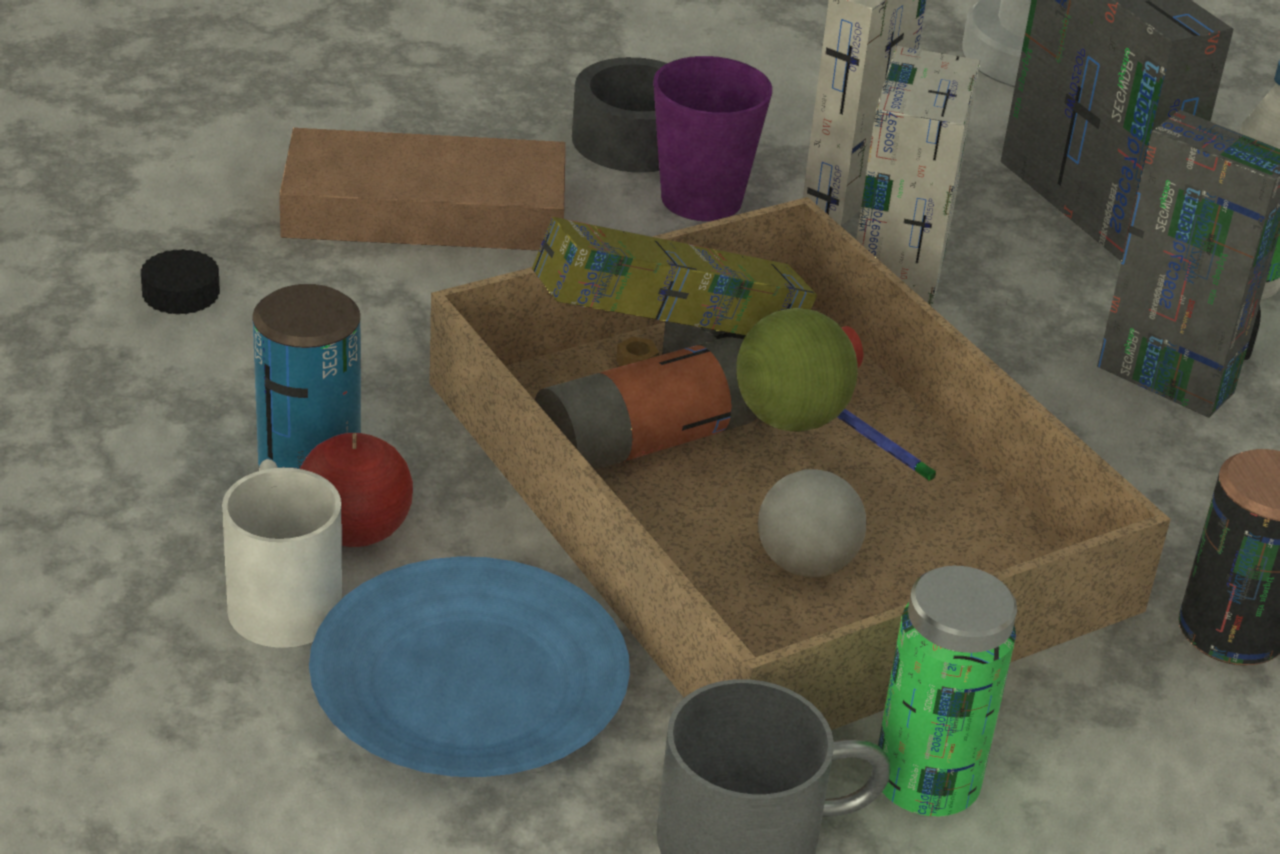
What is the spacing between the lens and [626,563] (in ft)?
4.484

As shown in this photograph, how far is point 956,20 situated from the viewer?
81.07 inches

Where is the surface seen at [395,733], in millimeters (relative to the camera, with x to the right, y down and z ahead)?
(-137, 172, 1293)

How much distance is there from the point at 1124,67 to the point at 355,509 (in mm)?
688

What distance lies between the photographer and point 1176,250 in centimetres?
155.7

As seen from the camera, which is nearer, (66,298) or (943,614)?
(943,614)

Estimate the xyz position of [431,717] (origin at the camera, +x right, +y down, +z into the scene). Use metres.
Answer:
(-0.119, 0.166, 1.312)

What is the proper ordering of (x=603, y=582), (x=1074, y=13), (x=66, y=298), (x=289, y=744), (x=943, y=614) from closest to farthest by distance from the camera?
(x=943, y=614), (x=289, y=744), (x=603, y=582), (x=66, y=298), (x=1074, y=13)

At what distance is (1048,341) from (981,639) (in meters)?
0.510

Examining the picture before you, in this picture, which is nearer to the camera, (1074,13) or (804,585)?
(804,585)

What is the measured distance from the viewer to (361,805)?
1.260m

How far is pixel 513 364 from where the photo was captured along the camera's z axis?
159.1 centimetres

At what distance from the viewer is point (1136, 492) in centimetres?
140.8

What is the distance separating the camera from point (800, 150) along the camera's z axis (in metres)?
1.857

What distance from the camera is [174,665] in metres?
1.337

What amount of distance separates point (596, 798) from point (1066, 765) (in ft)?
0.897

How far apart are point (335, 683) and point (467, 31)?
82.4 cm
